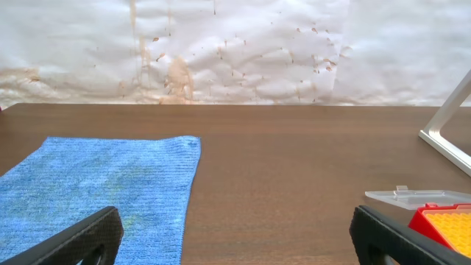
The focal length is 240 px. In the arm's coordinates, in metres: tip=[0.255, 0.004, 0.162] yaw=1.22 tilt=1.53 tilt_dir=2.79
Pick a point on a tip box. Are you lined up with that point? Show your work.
Tip box: at (447, 226)
Spot straight below the gripper: below the image
Error right in the image ≈ 0.215 m
Error up in the image ≈ 0.111 m
Image right, in the arm's axes = (cos(yaw), sin(yaw)) = (cos(1.22), sin(1.22)) = (0.344, 0.939)
Image up, in the arm's axes = (-sin(yaw), cos(yaw)) = (-0.939, 0.344)
Move = error right × image right + error up × image up = 0.215 × (0.344, 0.939) + 0.111 × (-0.939, 0.344) = (-0.030, 0.240) m
Goal = tip + move = (0.255, 0.004) + (-0.030, 0.240) = (0.225, 0.244) m
Length of the move = √((-0.030)² + 0.240²) = 0.242 m
Lined up (within 0.02 m)? 0.242 ≥ 0.02, so no
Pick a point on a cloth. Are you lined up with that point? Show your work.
Cloth: at (96, 193)
Spot straight below the gripper: below the image
Error right in the image ≈ -0.198 m
Error up in the image ≈ 0.174 m
Image right, in the arm's axes = (cos(yaw), sin(yaw)) = (cos(1.22), sin(1.22)) = (0.344, 0.939)
Image up, in the arm's axes = (-sin(yaw), cos(yaw)) = (-0.939, 0.344)
Move = error right × image right + error up × image up = -0.198 × (0.344, 0.939) + 0.174 × (-0.939, 0.344) = (-0.231, -0.126) m
Goal = tip + move = (0.255, 0.004) + (-0.231, -0.126) = (0.024, -0.122) m
Length of the move = √((-0.231)² + (-0.126)²) = 0.263 m
Lined up (within 0.02 m)? 0.263 ≥ 0.02, so no
